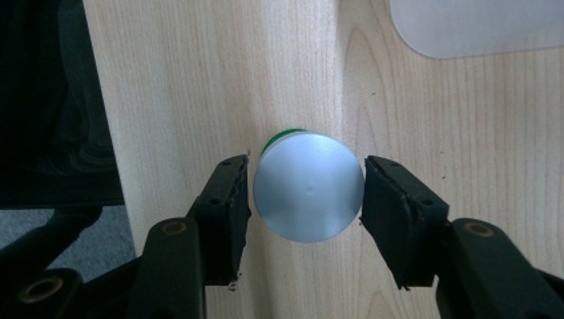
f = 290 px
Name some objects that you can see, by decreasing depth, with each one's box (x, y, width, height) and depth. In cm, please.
1. black chair: [0, 0, 124, 298], 29.0 cm
2. translucent plastic container: [391, 0, 173, 58], 14.9 cm

